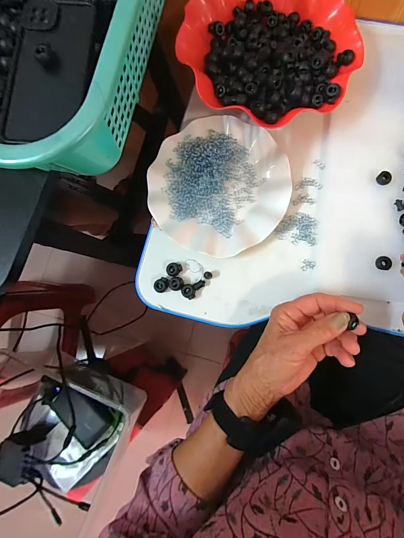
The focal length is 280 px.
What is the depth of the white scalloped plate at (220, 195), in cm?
37.1
